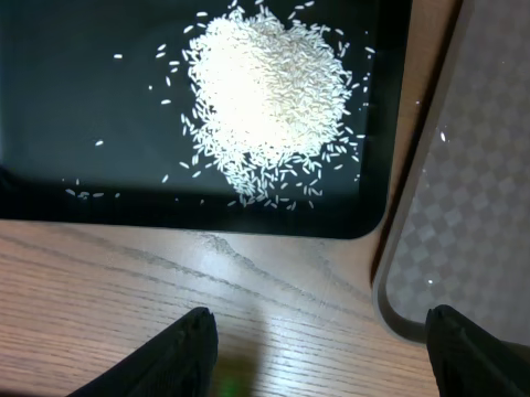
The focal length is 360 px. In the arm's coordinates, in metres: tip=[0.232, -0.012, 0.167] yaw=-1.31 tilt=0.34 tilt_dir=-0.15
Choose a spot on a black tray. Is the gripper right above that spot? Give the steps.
Black tray: pixel (64, 97)
Where the gripper would land: (284, 210)
Error right in the image ≈ -0.146 m
Error up in the image ≈ 0.078 m
Image right, in the arm's axes = (cos(yaw), sin(yaw)) = (cos(-1.31), sin(-1.31)) = (0.258, -0.966)
Image up, in the arm's axes = (-sin(yaw), cos(yaw)) = (0.966, 0.258)
Move = error right × image right + error up × image up = -0.146 × (0.258, -0.966) + 0.078 × (0.966, 0.258) = (0.038, 0.161) m
Target = tip + move = (0.232, -0.012) + (0.038, 0.161) = (0.270, 0.149) m
Distance to move = √(0.038² + 0.161²) = 0.165 m
Lined up (within 0.02 m)? 0.165 ≥ 0.02, so no
